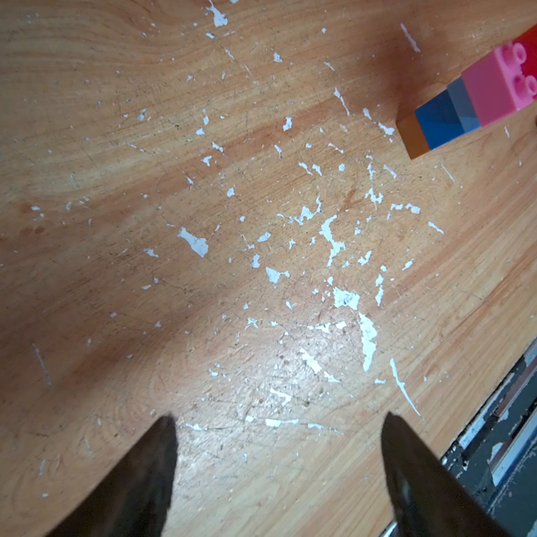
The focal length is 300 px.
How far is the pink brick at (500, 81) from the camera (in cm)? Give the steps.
Actual span ≈ 3.1 cm
Opposite edges: (487, 54), (515, 111)
Span in the image = √((515 − 487)² + (111 − 54)²) = 64 px
Depth = focal length × actual span / span in the image = 300 × 3.1 / 64 = 14.5 cm
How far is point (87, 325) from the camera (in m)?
0.155
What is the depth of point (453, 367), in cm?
25.3
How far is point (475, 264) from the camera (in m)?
0.275
